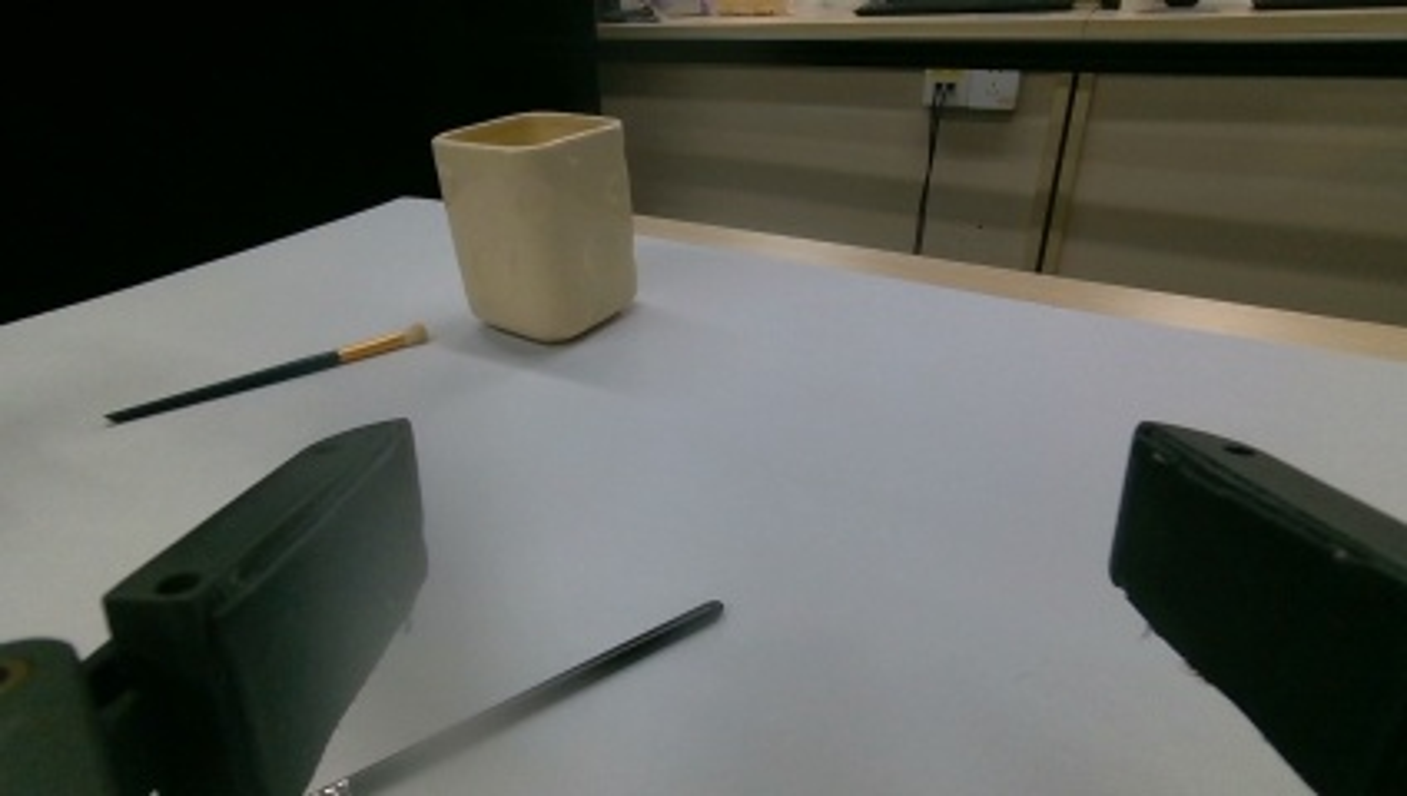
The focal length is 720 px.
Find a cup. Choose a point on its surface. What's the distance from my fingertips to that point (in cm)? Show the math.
Where the fingertips would meet: pixel (759, 452), depth ≈ 11.2 cm
Cup: pixel (529, 167), depth ≈ 34.9 cm
Forward = object depth − fingertip depth = 34.9 − 11.2 = 23.7 cm
Right of the fingertips ≈ -9.2 cm
Down from the fingertips ≈ -12.1 cm
Straight-line distance = √(forward² + right² + down²) = √(23.7² + (-9.2)² + (-12.1)²) = 28.2 cm
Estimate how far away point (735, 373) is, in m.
0.37
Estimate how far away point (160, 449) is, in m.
0.33
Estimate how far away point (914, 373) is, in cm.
35.8
